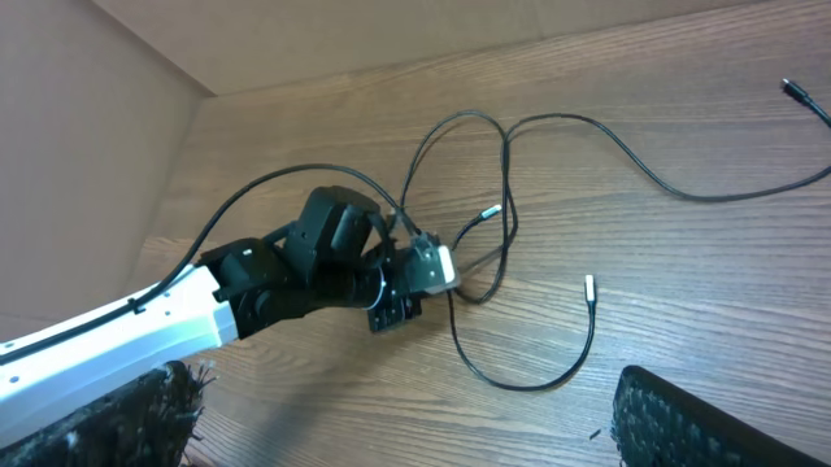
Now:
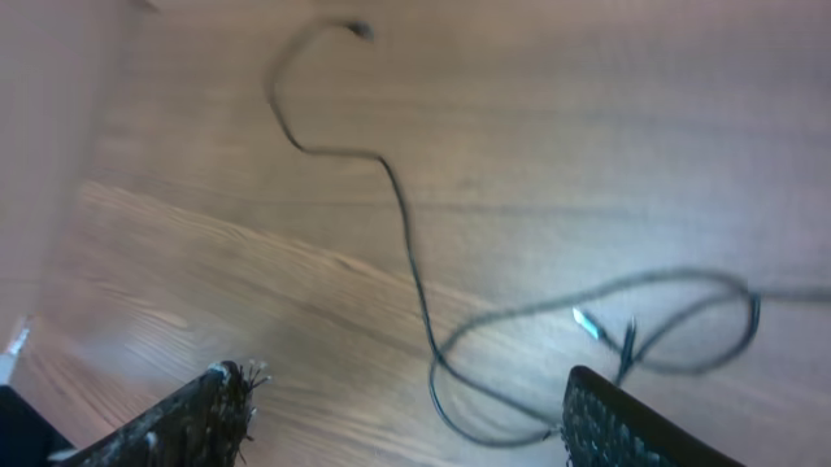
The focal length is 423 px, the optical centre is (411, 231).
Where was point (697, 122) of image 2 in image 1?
[665, 124]
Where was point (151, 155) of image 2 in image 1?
[210, 207]
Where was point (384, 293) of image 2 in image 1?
hidden
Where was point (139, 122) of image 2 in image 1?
[199, 182]
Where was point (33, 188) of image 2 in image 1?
[105, 244]
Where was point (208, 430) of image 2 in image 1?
on the gripper
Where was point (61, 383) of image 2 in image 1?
hidden
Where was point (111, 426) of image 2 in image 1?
hidden
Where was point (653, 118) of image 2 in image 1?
[631, 126]
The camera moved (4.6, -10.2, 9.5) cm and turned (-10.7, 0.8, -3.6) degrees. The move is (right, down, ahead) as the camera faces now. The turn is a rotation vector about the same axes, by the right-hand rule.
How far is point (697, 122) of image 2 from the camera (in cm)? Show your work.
In image 1: (665, 124)
Lens distortion: small
Corrected for the turn = (665, 124) rotated by (10.7, -0.8, 3.6) degrees = (682, 54)
Disparity in y = 54 - 122 = -68 px
Pixels from centre = 54 - 231 = -177 px
Depth = (focal length * move down - pixels from centre * move ahead) / disparity = (423 * (-10.2) - (-177) * 9.5) / (-68) = (-4314.6 - (-1681.5)) / (-68) = -2633.1 / (-68) = 38.7 cm
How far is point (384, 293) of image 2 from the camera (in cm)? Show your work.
In image 1: hidden, so can't triangulate
Depth by eye ≈ 49.5 cm
